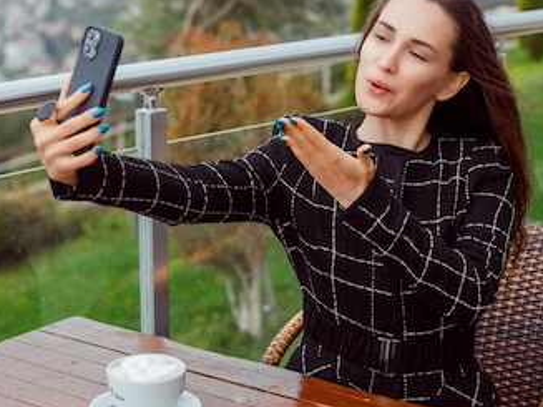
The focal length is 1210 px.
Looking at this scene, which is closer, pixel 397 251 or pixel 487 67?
pixel 397 251

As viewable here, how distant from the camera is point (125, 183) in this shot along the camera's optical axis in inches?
72.9

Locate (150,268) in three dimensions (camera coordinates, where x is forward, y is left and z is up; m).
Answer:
(2.45, 0.24, -0.13)

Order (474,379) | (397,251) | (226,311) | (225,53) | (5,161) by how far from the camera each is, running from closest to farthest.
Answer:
(397,251), (474,379), (225,53), (226,311), (5,161)

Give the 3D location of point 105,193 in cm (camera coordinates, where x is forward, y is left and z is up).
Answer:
(184, 25, 2)

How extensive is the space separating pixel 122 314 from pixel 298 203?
2.27ft

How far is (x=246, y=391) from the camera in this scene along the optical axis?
66.0 inches

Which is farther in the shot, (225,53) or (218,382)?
(225,53)

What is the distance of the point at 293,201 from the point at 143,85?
447mm

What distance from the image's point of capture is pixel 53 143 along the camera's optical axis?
1691 millimetres

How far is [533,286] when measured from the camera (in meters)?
2.23

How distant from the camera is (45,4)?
997 inches

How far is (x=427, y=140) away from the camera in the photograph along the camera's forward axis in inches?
78.5

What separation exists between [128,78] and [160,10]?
61.2 feet

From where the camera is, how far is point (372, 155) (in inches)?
77.5

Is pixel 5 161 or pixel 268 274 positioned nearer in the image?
pixel 268 274

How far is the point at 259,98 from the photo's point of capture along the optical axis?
1045cm

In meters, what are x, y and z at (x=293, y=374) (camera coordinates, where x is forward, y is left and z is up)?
(1.74, -0.03, -0.25)

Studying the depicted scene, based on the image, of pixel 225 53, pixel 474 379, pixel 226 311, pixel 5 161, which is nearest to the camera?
pixel 474 379

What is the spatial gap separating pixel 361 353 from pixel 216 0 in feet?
62.7

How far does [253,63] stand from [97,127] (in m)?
0.80

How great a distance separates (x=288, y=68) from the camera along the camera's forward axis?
2525mm

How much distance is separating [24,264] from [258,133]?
0.58 m
